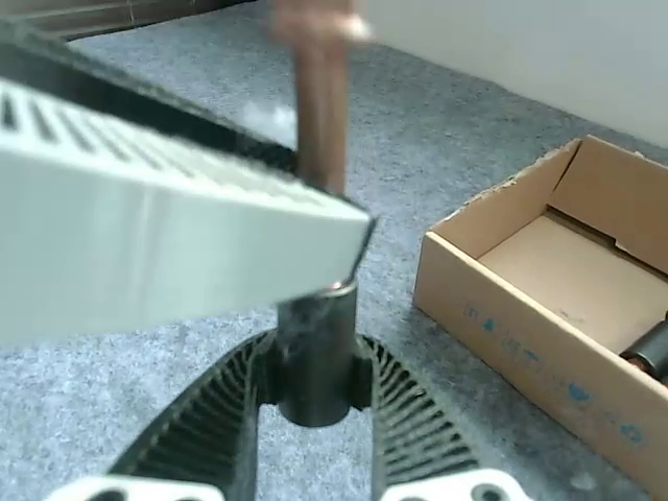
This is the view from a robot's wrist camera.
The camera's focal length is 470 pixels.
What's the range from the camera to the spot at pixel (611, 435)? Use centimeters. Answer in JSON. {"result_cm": 19}
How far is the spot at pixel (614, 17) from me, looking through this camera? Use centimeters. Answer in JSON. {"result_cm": 39}
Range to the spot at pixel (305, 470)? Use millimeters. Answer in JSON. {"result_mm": 191}
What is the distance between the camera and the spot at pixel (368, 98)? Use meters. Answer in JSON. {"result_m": 0.45}
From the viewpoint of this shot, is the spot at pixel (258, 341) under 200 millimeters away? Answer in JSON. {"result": true}
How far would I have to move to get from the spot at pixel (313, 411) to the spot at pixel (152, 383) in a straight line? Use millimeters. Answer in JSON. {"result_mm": 140}
